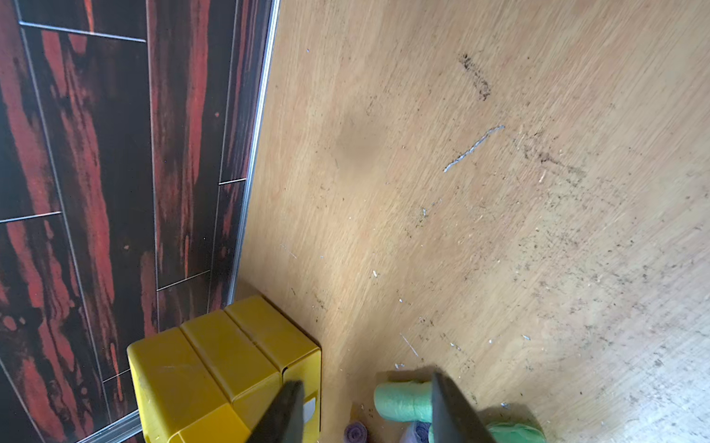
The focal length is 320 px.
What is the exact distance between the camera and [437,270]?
12.87 inches

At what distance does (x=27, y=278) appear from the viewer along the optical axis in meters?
0.464

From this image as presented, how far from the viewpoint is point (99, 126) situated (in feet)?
1.358

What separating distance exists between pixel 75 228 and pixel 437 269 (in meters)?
0.517

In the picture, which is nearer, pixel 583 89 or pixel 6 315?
pixel 583 89

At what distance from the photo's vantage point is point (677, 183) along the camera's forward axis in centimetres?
18.9

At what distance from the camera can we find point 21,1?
309 mm

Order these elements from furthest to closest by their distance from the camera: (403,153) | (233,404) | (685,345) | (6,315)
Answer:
(6,315) → (233,404) → (403,153) → (685,345)

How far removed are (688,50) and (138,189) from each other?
624mm

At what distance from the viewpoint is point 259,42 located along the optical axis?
486mm

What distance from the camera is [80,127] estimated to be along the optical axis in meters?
0.399

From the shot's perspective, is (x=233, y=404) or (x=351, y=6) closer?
(x=351, y=6)

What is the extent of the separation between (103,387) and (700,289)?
0.984 meters

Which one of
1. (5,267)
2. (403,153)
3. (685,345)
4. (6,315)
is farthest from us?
(6,315)

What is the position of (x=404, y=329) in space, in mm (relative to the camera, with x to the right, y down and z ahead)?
(60, 120, 377)

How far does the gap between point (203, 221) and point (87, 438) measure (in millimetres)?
624

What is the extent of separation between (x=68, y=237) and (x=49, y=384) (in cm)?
33.3

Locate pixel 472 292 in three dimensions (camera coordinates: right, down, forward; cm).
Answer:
(11.4, 6.4, 30.3)

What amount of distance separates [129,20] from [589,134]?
48.6cm

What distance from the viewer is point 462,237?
29.9 centimetres

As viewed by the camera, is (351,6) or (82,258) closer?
(351,6)

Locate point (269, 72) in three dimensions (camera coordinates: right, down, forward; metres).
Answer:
(-0.131, -0.214, 0.481)

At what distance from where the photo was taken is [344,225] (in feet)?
1.384
